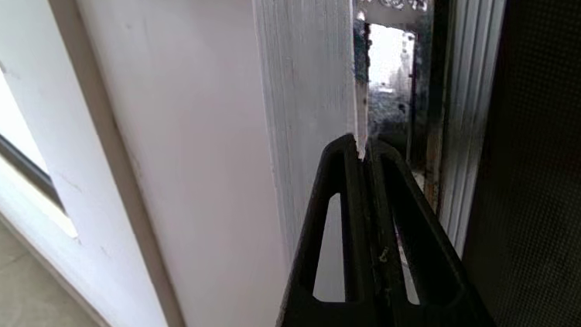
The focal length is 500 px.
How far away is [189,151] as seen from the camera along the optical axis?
2.260 feet

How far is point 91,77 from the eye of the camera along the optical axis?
789mm

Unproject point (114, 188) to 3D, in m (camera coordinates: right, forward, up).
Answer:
(-0.314, 0.919, -0.045)

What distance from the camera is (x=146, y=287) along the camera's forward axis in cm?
110.9

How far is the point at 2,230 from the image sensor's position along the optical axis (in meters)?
2.251

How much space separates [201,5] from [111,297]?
1167mm

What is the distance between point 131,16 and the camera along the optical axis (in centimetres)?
61.9

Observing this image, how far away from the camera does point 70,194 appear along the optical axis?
116.6 cm

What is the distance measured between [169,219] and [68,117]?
253 mm

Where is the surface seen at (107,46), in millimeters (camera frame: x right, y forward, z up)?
(-255, 717, 164)

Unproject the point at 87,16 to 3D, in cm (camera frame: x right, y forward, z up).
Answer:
(-28.3, 71.9, 20.5)

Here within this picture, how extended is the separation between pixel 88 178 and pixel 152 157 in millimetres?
264

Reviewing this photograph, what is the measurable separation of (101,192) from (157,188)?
19.4 centimetres

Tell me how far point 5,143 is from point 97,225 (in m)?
0.837

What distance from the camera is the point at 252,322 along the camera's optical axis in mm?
849

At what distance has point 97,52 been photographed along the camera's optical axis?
2.475 ft

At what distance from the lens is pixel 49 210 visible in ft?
4.935
